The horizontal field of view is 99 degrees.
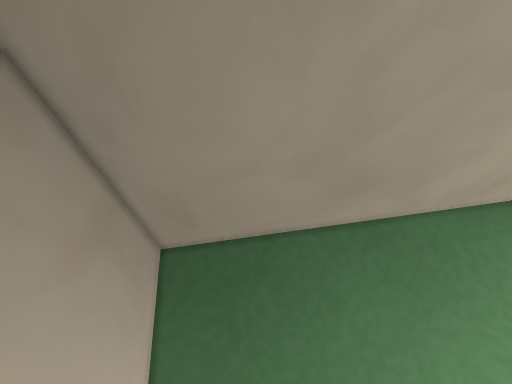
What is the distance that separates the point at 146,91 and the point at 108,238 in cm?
45.6

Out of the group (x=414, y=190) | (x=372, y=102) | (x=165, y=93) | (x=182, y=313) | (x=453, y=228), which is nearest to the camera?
(x=165, y=93)

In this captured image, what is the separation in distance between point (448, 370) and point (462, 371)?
0.056m

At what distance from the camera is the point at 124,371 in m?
0.675

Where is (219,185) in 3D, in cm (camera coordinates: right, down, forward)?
(-13.4, -2.4, 80.5)

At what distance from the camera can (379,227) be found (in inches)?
49.84

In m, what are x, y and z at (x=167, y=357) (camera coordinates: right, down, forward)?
(-0.353, 0.660, 0.874)

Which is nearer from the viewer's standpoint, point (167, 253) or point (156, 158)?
point (156, 158)

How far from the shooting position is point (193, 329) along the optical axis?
934 mm

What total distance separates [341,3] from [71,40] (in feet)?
1.683

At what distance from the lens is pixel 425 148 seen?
32.87 inches

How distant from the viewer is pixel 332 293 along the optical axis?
1042mm

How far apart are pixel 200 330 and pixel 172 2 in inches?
42.38

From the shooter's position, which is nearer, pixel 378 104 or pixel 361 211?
pixel 378 104

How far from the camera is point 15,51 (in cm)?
40.1

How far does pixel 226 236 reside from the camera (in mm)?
1147

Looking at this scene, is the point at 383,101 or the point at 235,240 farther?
the point at 235,240

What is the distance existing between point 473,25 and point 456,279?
1141 mm

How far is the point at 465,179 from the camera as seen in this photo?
42.84 inches

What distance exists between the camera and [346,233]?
1.235 m

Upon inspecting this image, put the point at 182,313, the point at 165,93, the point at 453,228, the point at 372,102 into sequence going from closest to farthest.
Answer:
the point at 165,93 < the point at 372,102 < the point at 182,313 < the point at 453,228

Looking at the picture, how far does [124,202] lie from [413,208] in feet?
4.800

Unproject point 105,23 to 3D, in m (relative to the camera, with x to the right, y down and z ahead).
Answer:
(-0.269, -0.301, 0.391)
